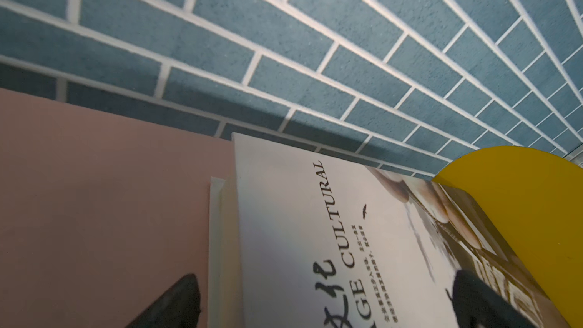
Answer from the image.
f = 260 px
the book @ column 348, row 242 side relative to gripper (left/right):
right
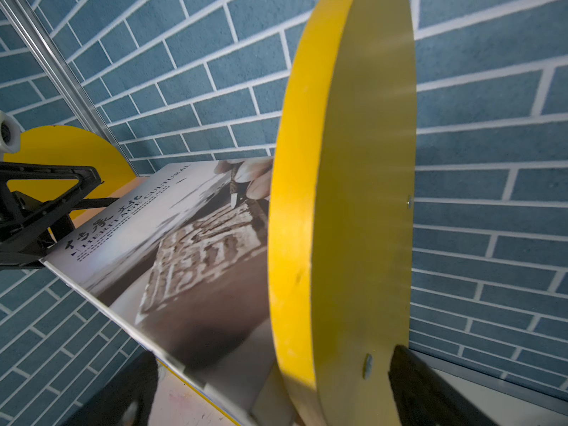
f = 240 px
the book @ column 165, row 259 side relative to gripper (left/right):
left
